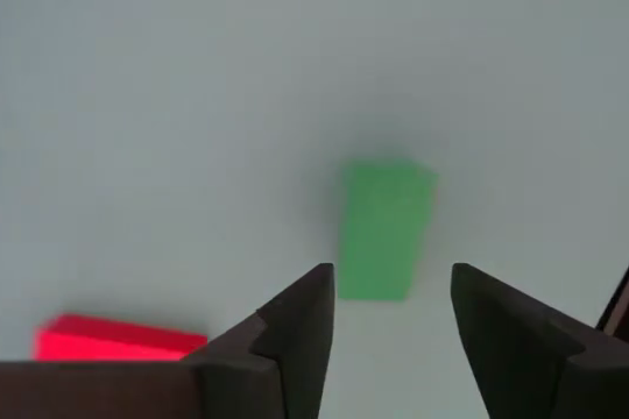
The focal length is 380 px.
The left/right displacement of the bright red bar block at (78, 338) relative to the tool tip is twelve centimetres to the left.
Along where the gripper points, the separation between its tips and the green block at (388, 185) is five centimetres.
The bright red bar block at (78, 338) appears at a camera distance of fifteen centimetres.
